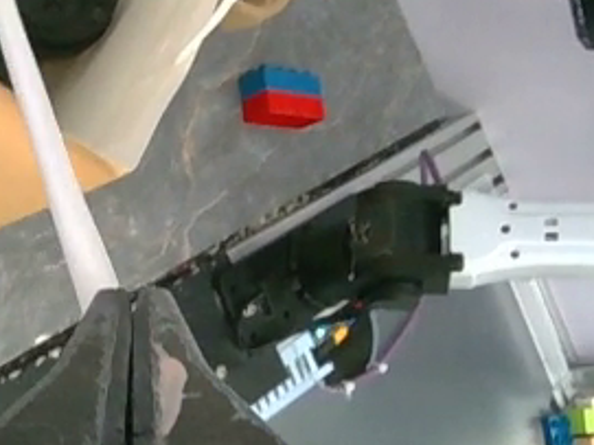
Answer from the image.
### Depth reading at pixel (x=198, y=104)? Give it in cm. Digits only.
75.0

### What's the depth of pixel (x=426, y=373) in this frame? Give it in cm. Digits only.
88.7

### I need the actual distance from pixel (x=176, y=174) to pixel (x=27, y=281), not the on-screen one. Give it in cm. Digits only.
15.8

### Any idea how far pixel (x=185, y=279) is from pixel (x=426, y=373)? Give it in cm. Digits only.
28.0

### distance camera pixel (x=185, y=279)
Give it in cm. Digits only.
71.2

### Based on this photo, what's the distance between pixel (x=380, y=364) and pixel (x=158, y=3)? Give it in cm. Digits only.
45.4

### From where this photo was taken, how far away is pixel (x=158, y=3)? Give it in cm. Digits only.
47.8

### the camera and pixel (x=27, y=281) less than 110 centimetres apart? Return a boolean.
true

